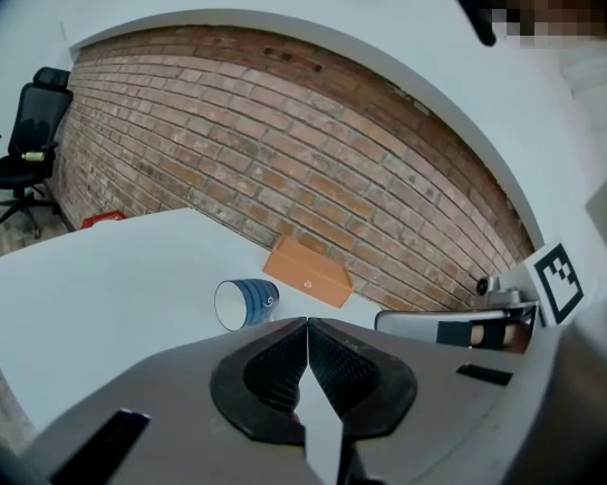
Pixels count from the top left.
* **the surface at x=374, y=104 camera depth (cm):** 41.4
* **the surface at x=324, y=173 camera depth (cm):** 48.4
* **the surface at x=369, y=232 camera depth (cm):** 52.5
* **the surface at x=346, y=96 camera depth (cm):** 41.2
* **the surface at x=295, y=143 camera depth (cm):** 46.3
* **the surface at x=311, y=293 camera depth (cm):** 43.4
